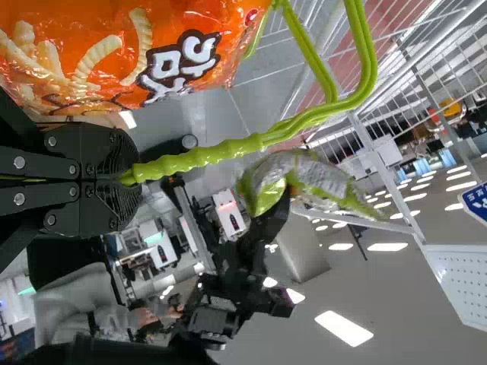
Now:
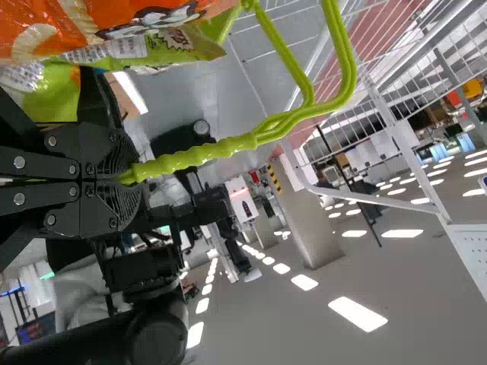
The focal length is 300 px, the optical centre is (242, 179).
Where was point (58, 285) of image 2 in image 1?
[39, 301]
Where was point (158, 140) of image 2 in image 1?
[146, 153]
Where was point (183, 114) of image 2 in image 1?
[171, 129]
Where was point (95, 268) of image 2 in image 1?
[78, 285]
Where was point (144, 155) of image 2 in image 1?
hidden
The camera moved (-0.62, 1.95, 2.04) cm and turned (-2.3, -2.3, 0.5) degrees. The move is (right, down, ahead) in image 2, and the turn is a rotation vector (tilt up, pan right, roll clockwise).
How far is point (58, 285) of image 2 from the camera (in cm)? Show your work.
Match in image 1: (39, 301)
Lens distortion: small
With the camera's turn undone = (39, 301) rotated by (2.3, 2.3, -0.5) degrees = (60, 286)
Shift in x = 60 - 58 = 2 px, too small to triangulate
Estimated depth: about 135.7 cm
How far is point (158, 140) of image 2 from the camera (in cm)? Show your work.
Match in image 1: (146, 153)
Lens distortion: small
With the camera's turn undone = (146, 153) rotated by (2.3, 2.3, -0.5) degrees = (158, 142)
Shift in y = 142 - 140 = 2 px, too small to triangulate
Estimated depth: about 278.5 cm
